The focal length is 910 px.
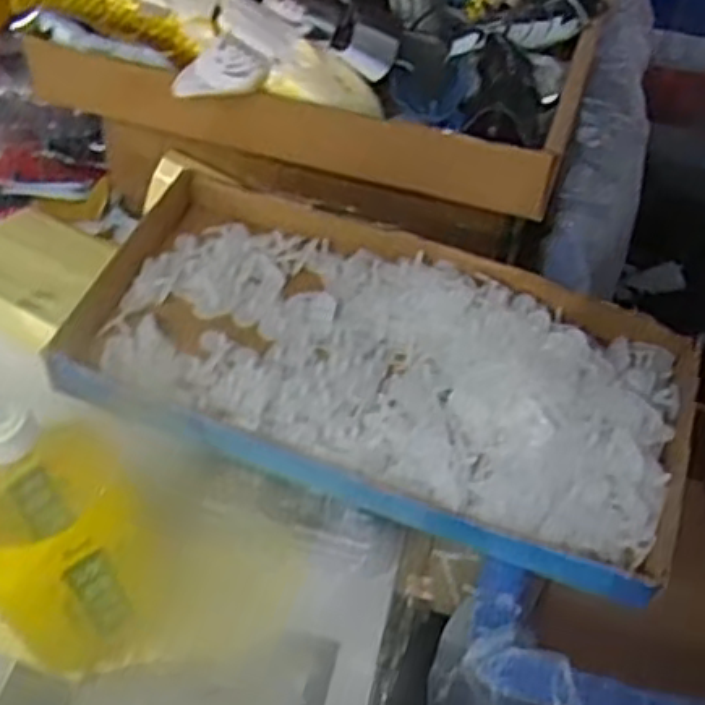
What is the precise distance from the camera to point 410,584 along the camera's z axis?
2.036ft

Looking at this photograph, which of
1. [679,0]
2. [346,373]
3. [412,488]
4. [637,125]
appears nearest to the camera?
[412,488]

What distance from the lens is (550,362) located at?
0.572 m

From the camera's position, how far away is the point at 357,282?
24.26 inches

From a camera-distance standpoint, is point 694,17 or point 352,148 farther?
point 694,17

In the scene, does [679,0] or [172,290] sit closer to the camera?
[172,290]

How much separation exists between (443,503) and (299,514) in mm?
115

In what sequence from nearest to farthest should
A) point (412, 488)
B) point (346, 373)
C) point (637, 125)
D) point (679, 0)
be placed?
1. point (412, 488)
2. point (346, 373)
3. point (637, 125)
4. point (679, 0)

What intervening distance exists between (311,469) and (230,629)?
0.144 meters

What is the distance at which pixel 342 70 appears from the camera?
60.0cm

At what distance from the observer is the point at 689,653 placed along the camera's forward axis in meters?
0.788

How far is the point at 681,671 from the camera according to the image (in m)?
0.781

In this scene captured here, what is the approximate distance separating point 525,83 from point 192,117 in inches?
8.89

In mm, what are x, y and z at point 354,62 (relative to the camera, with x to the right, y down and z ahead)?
(1, -192, 596)

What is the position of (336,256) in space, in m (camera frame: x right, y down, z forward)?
(-0.011, -0.067, 0.636)

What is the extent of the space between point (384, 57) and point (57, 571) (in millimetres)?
373

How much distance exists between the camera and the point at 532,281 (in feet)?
2.031

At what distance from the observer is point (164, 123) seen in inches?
25.16

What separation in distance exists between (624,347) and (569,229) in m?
0.123

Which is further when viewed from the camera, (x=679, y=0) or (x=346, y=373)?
(x=679, y=0)

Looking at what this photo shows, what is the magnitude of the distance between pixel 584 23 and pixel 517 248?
170mm

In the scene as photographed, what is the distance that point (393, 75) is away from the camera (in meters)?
0.601

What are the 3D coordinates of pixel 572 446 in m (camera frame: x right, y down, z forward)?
(0.129, 0.055, 0.536)
